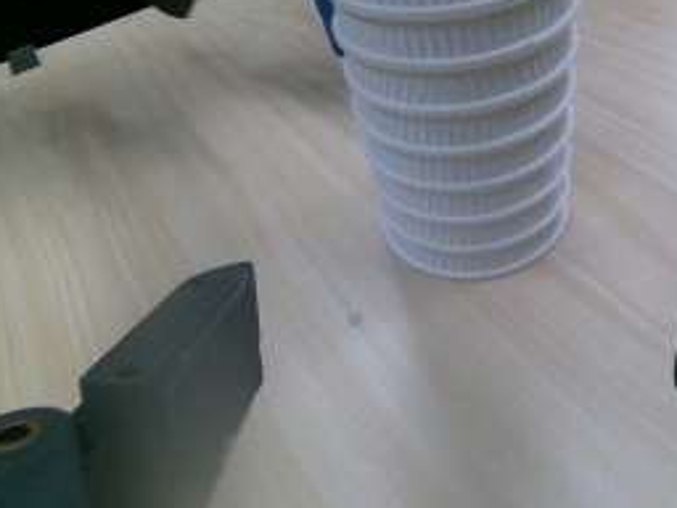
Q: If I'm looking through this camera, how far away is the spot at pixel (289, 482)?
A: The depth is 7.2 in.
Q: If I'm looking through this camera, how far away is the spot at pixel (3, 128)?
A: The depth is 16.0 in.
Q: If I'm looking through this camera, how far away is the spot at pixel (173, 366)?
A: The depth is 2.8 in.
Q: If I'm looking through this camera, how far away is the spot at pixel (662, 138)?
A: The depth is 9.8 in.
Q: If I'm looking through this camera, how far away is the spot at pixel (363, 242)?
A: The depth is 9.8 in.
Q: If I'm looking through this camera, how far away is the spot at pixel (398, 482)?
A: The depth is 6.8 in.
